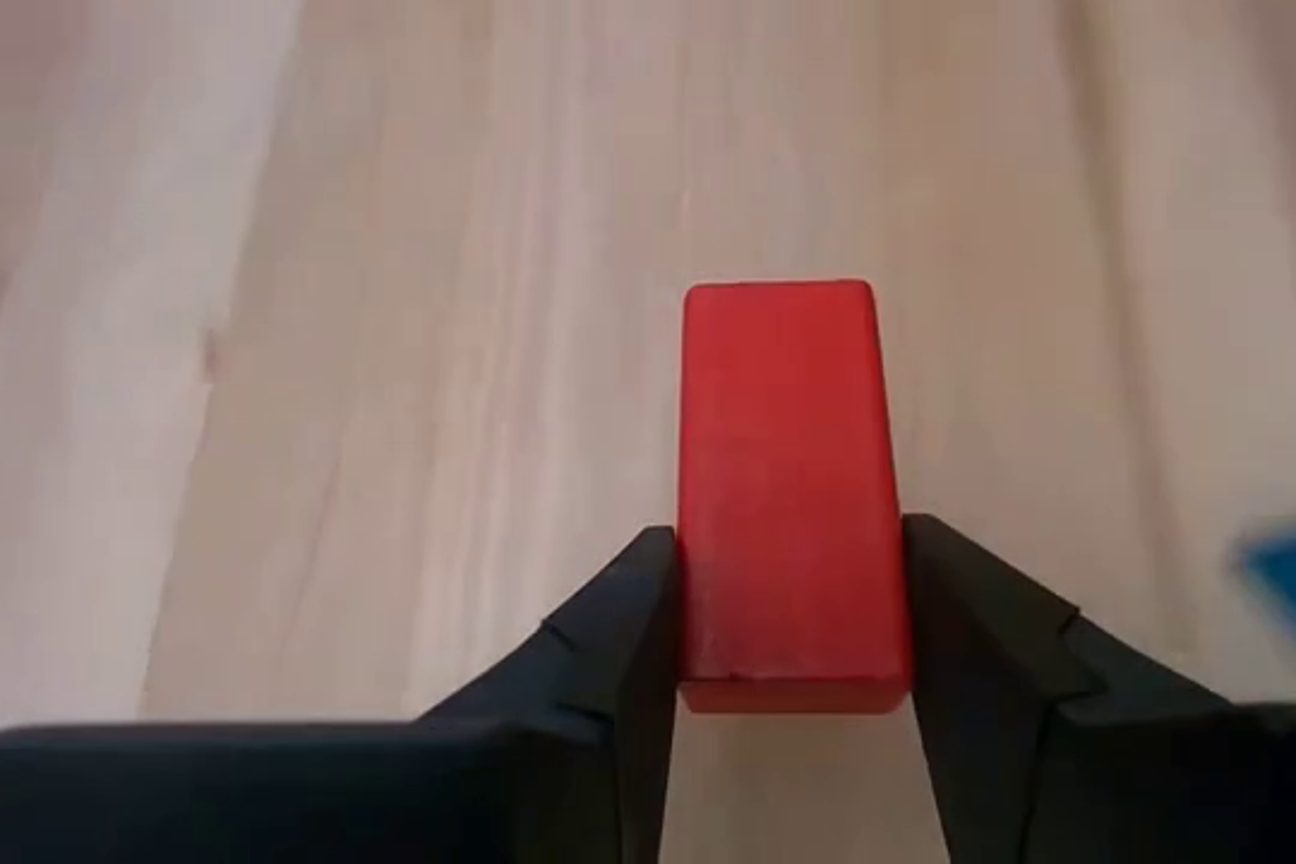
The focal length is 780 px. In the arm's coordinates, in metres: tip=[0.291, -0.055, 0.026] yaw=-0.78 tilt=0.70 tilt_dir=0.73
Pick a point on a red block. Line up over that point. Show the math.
Red block: pixel (790, 490)
Spot straight below the gripper: (769, 576)
Offset right in the image ≈ 0.001 m
Offset up in the image ≈ 0.008 m
Image right, in the arm's axes = (cos(yaw), sin(yaw)) = (cos(-0.78), sin(-0.78)) = (0.711, -0.703)
Image up, in the arm's axes = (-sin(yaw), cos(yaw)) = (0.703, 0.711)
Move = offset right × image right + offset up × image up = 0.001 × (0.711, -0.703) + 0.008 × (0.703, 0.711) = (0.006, 0.005) m
Goal = tip + move = (0.291, -0.055) + (0.006, 0.005) = (0.297, -0.050) m
Distance to move = √(0.006² + 0.005²) = 0.008 m
Lined up to begin with (within 0.02 m)? 0.008 < 0.02, so yes
